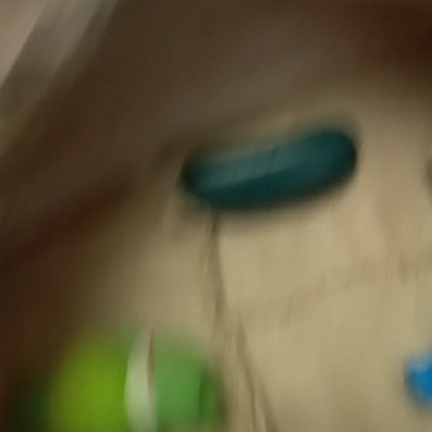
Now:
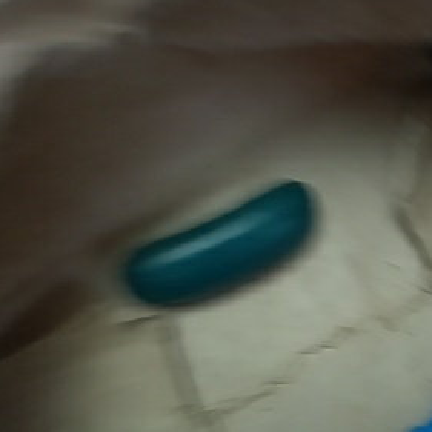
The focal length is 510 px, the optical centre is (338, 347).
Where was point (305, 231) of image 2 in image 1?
[343, 173]
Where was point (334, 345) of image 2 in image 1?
[350, 278]
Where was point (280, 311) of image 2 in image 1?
[308, 240]
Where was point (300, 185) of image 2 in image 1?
[346, 131]
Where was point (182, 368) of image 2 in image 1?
[213, 274]
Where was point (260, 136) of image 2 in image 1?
[318, 81]
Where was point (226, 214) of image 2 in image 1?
[277, 143]
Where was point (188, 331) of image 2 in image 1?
[224, 242]
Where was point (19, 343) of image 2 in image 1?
[74, 226]
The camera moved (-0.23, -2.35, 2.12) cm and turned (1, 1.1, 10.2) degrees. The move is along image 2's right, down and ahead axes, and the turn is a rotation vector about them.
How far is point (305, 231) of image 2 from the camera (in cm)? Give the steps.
In image 1: (343, 173)
Lens distortion: small
Corrected for the turn = (343, 173) rotated by (-1, -1.1, -10.2) degrees = (303, 185)
Parallax in y = 185 − 231 = -46 px
Pixels from centre = 185 − 347 = -162 px
Depth = (focal length × move down − pixels from centre × move ahead) / parallax = (510 × (-2.35) − (-162) × 2.12) / (-46) = (-1198.5 − (-343.44)) / (-46) = -855.06 / (-46) = 18.6 cm
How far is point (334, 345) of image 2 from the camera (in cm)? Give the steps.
In image 1: (350, 278)
Lens distortion: small
Corrected for the turn = (350, 278) rotated by (-1, -1.1, -10.2) degrees = (329, 287)
Parallax in y = 287 − 345 = -58 px
Pixels from centre = 287 − 347 = -60 px
Depth = (focal length × move down − pixels from centre × move ahead) / parallax = (510 × (-2.35) − (-60) × 2.12) / (-58) = (-1198.5 − (-127.2)) / (-58) = -1071.3 / (-58) = 18.5 cm
